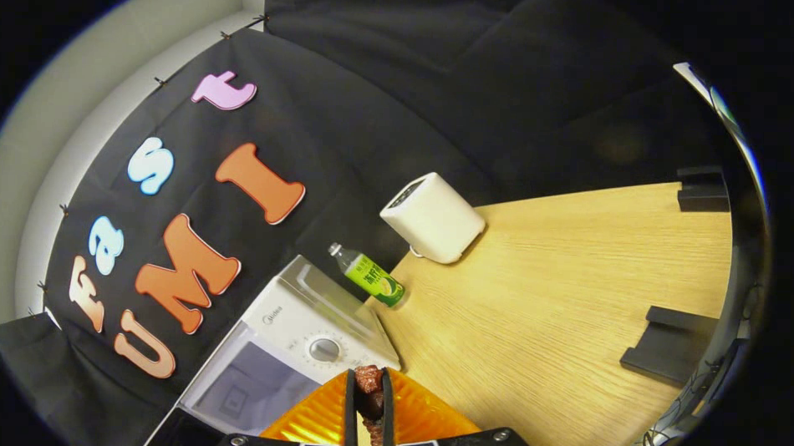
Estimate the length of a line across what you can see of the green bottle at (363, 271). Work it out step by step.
Real span ~ 19.3 cm
Opposite edges: (329, 246), (400, 300)
Apparent span = sqrt((400 - 329)**2 + (300 - 246)**2) = 89 px
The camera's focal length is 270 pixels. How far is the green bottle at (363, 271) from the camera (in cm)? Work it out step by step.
Depth = focal length * real span / apparent span = 270 * 19.3 / 89 = 58.6 cm
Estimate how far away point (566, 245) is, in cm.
26.4
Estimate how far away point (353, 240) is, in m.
0.816
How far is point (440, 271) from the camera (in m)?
0.528
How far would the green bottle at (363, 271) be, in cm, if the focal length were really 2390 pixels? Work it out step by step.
Depth = focal length * real span / apparent span = 2390 * 19.3 / 89 = 518.3 cm
